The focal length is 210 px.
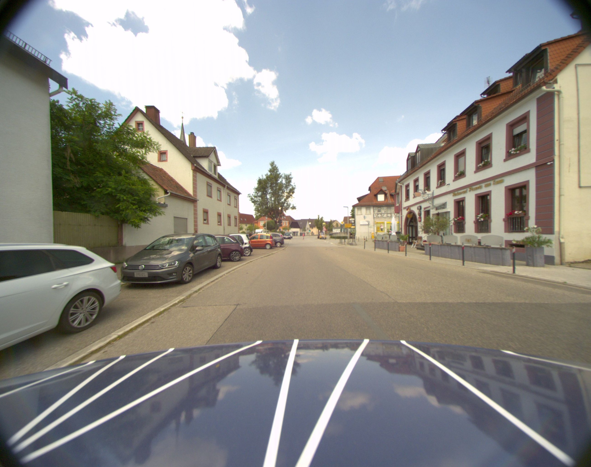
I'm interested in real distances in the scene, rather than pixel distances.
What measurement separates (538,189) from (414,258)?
239 inches

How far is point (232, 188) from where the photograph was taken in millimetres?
25702

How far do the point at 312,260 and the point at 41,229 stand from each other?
10.7 metres

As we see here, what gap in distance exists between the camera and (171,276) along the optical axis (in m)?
5.85

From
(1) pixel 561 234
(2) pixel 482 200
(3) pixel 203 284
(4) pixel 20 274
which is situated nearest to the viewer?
(4) pixel 20 274

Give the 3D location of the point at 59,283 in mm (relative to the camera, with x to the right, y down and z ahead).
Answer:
(-3559, 708, 3118)

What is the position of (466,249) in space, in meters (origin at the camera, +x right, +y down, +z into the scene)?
(7.75, 0.61, 9.48)

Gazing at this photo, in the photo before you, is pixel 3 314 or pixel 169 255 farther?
pixel 169 255

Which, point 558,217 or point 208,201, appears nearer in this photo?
point 558,217

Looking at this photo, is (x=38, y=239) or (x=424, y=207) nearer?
(x=38, y=239)

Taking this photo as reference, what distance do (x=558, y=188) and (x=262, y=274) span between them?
12875 millimetres

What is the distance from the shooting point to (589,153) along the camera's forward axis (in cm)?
861

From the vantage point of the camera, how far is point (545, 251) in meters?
9.10

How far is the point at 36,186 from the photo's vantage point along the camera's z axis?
6972 mm

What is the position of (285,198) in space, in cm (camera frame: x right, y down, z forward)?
(-146, -476, 2611)

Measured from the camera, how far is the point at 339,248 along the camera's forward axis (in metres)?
20.2

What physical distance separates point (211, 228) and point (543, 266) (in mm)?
22241

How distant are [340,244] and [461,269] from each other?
17.8 meters

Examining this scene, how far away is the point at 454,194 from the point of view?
1530cm

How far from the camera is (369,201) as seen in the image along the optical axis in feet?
149

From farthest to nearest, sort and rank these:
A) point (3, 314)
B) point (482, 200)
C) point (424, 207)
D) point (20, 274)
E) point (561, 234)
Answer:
point (424, 207) > point (482, 200) > point (561, 234) > point (20, 274) > point (3, 314)

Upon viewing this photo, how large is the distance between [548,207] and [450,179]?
749 centimetres

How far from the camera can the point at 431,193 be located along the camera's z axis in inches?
735
